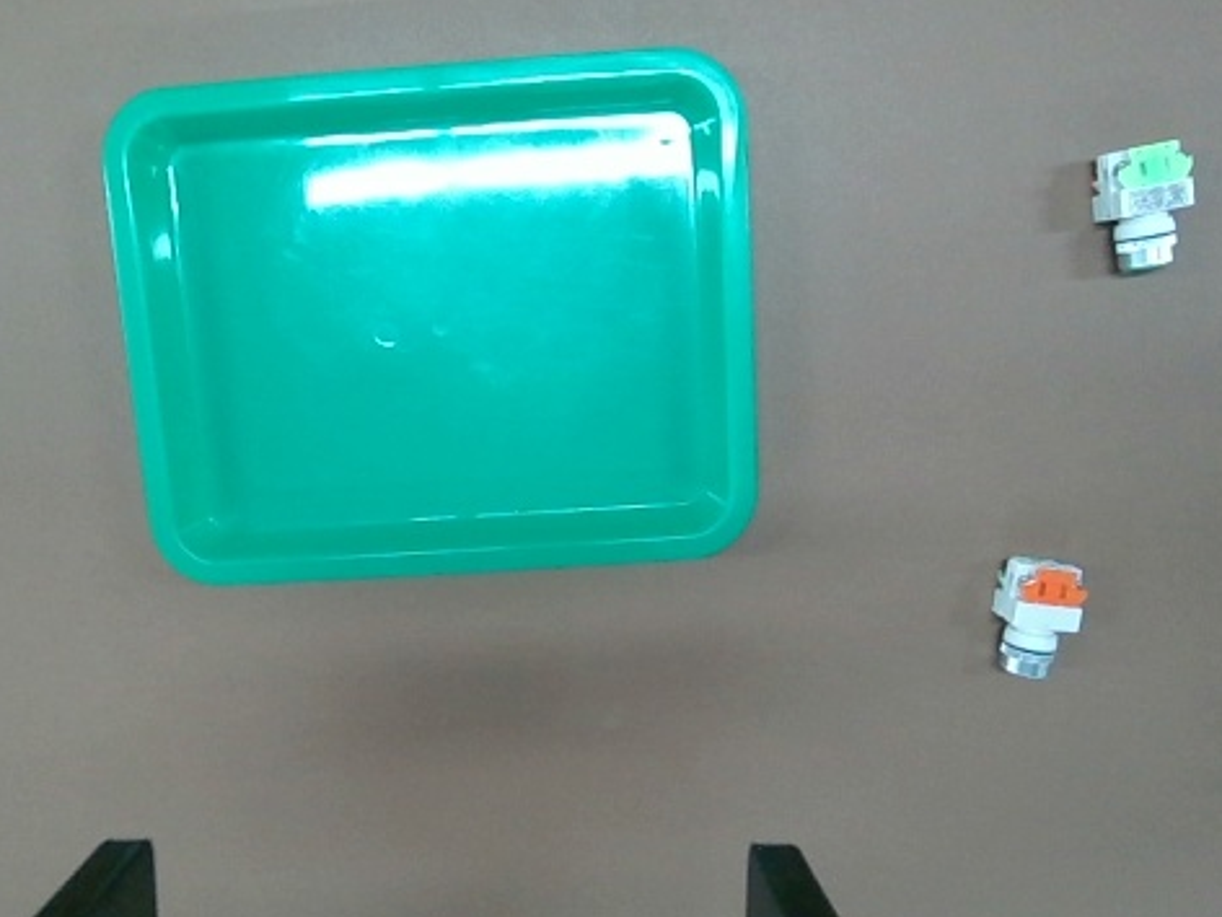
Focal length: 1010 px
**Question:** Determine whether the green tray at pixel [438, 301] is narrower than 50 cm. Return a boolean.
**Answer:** True

